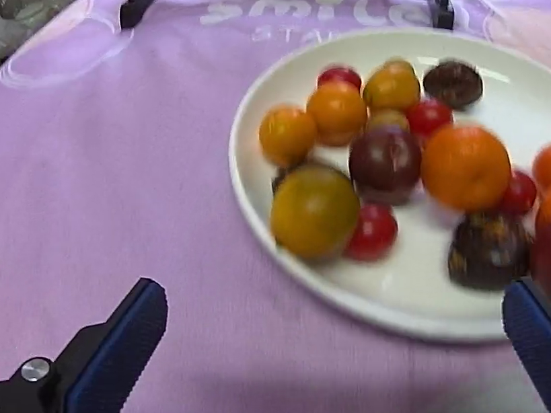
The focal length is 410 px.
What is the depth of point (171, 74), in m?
0.32
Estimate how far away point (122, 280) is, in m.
0.20
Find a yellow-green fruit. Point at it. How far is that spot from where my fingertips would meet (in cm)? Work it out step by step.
Where the fingertips would meet: pixel (333, 276), depth ~ 13.1 cm
Yellow-green fruit: pixel (315, 210), depth ~ 16.8 cm
Forward = object depth - fingertip depth = 16.8 - 13.1 = 3.7 cm
Right of the fingertips ~ -0.7 cm
Down from the fingertips ~ -1.8 cm
Straight-line distance = sqrt(forward**2 + right**2 + down**2) = sqrt(3.7**2 + (-0.7)**2 + (-1.8)**2) = 4.2 cm
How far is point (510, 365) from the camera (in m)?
0.17
